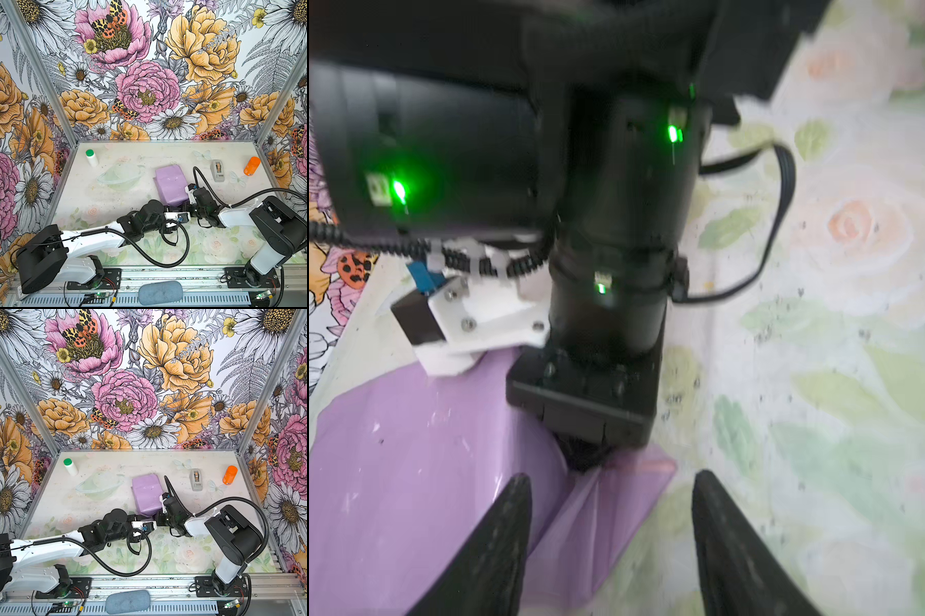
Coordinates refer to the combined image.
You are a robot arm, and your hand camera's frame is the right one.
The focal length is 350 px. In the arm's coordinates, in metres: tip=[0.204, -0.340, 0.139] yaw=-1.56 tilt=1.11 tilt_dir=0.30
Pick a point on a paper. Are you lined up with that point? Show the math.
Paper: pixel (400, 480)
Going straight down, the gripper lands at: (726, 512)
Error right in the picture ~ -0.170 m
Error up in the picture ~ 0.018 m
Picture right, in the arm's axes = (cos(yaw), sin(yaw)) = (cos(-1.56), sin(-1.56)) = (0.011, -1.000)
Picture up, in the arm's axes = (-sin(yaw), cos(yaw)) = (1.000, 0.011)
Move = error right * picture right + error up * picture up = -0.170 * (0.011, -1.000) + 0.018 * (1.000, 0.011) = (0.016, 0.170) m
Goal = tip + move = (0.204, -0.340) + (0.016, 0.170) = (0.220, -0.170) m
Distance to move = sqrt(0.016**2 + 0.170**2) = 0.171 m
Lined up (within 0.02 m)? 0.171 >= 0.02, so no
